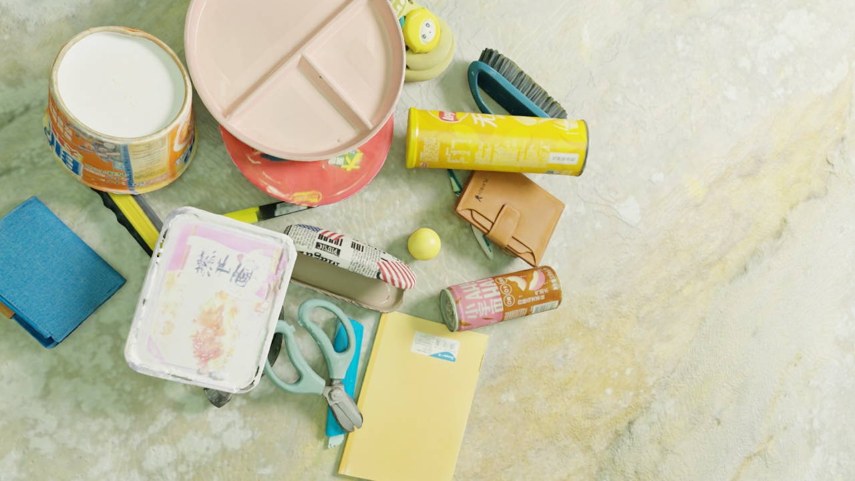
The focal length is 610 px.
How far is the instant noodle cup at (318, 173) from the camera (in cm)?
70.0
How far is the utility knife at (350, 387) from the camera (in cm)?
73.6
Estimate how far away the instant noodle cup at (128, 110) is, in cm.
62.0
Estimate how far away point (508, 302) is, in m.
0.738
